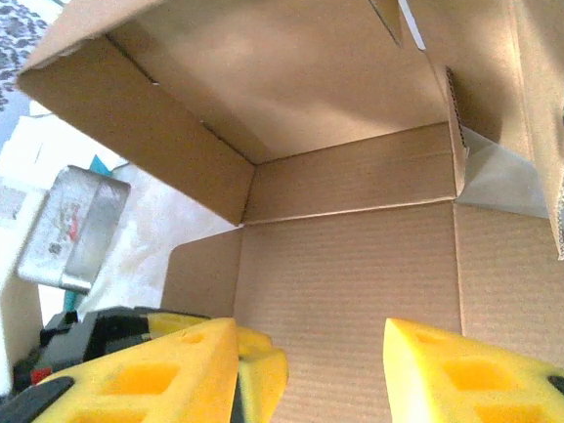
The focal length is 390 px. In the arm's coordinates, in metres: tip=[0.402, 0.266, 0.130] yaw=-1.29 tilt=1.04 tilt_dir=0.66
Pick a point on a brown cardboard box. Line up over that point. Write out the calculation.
Brown cardboard box: at (264, 81)
Spot straight below the gripper: (440, 361)
Error right in the picture ≈ -0.054 m
Error up in the picture ≈ 0.141 m
Picture right, in the arm's axes = (cos(yaw), sin(yaw)) = (cos(-1.29), sin(-1.29)) = (0.277, -0.961)
Picture up, in the arm's axes = (-sin(yaw), cos(yaw)) = (0.961, 0.277)
Move = error right * picture right + error up * picture up = -0.054 * (0.277, -0.961) + 0.141 * (0.961, 0.277) = (0.121, 0.091) m
New position = tip + move = (0.402, 0.266) + (0.121, 0.091) = (0.523, 0.357) m
Distance to move = sqrt(0.121^2 + 0.091^2) = 0.151 m
Lined up to begin with (within 0.02 m)? 0.151 >= 0.02, so no
